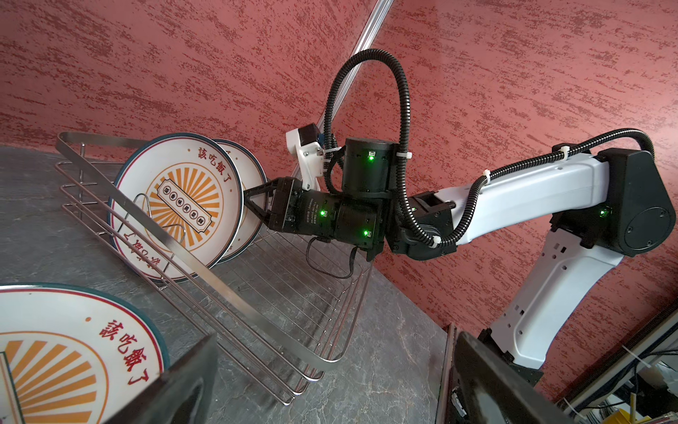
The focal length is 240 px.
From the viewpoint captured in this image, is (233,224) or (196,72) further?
(196,72)

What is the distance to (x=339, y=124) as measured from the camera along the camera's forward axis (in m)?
0.911

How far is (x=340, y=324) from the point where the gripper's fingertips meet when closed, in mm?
380

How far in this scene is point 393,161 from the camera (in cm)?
26.9

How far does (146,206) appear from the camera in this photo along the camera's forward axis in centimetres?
31.0

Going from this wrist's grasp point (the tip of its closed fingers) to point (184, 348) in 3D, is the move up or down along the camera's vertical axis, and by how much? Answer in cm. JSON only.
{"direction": "down", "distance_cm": 9.5}

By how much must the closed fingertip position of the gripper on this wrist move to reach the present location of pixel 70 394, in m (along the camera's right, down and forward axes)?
(-0.203, 0.081, 0.088)

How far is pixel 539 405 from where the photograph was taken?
6.0 cm

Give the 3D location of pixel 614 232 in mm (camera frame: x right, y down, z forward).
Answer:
(322, 24, 274)

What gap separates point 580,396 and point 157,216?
3.125ft

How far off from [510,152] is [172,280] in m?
0.809

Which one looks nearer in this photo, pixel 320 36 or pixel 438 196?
pixel 438 196

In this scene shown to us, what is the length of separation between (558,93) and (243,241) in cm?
81.8

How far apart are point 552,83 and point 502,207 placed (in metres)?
0.580

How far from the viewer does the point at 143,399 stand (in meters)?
0.064

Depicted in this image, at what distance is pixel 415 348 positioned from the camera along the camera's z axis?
519 mm

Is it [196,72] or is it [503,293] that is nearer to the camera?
[196,72]

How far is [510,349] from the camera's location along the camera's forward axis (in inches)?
13.66

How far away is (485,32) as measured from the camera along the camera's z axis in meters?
0.687

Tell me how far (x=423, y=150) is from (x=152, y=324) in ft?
2.495

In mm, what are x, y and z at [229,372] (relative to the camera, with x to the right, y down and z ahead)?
(-124, 174, 275)

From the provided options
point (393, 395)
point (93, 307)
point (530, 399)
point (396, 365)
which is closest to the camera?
point (530, 399)

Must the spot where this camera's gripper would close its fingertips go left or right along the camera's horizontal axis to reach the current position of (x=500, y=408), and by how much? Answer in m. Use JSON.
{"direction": "right", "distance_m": 0.049}

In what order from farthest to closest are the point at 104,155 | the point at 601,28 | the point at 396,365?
the point at 601,28, the point at 104,155, the point at 396,365

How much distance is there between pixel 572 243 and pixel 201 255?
0.479 meters

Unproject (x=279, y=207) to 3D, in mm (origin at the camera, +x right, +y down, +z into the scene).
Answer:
(-70, -4, 293)

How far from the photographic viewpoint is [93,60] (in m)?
0.399
